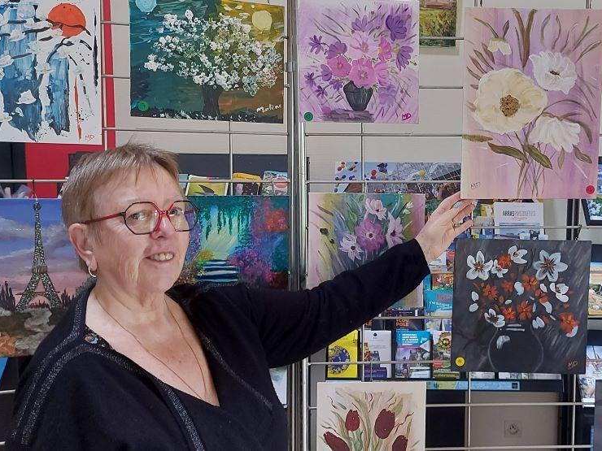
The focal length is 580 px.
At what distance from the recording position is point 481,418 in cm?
229

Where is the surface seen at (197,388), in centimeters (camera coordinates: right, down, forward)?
(-22, 35, 127)

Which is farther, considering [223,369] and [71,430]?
[223,369]

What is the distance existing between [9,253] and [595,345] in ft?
7.46

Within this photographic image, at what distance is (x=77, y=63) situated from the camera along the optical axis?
1.46 m

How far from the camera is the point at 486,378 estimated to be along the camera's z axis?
2292 millimetres

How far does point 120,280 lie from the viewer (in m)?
1.23

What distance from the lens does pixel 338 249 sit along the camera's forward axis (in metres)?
1.59

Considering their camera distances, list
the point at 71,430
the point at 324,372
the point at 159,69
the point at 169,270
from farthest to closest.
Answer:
the point at 324,372
the point at 159,69
the point at 169,270
the point at 71,430

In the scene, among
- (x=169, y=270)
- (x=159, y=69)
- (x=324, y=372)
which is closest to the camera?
(x=169, y=270)

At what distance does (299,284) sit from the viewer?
1.63 metres

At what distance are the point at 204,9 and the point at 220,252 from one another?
62 centimetres

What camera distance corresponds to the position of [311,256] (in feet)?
5.23

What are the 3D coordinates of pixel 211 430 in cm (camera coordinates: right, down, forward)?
(-18, 41, 118)

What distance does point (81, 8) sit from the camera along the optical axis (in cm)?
145

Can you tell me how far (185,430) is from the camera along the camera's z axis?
3.74 feet

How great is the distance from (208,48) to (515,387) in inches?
66.7

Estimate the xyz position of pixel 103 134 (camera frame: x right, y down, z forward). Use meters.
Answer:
(-0.56, -0.26, 1.67)

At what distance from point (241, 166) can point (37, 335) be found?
1.07 meters

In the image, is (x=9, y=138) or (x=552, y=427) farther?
(x=552, y=427)

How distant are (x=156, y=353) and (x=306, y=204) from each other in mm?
592

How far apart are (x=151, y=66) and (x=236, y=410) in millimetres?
854

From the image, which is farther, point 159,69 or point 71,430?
point 159,69
